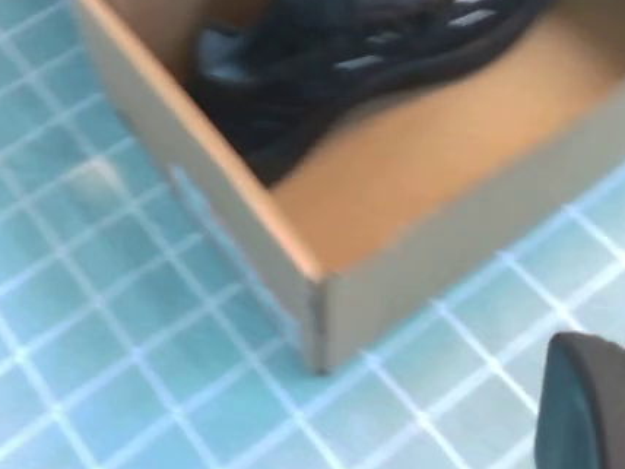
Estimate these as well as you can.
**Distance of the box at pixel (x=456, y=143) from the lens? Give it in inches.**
Roughly 20.7 in

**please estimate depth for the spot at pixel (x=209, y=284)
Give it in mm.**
Roughly 486 mm

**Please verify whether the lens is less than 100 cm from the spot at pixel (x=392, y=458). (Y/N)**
Y

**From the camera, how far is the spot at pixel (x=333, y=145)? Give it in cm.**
Roughly 52.8 cm

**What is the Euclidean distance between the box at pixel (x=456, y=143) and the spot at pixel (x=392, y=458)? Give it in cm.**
Roughly 19.1 cm

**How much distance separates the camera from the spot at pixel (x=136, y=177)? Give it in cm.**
Roughly 52.0 cm

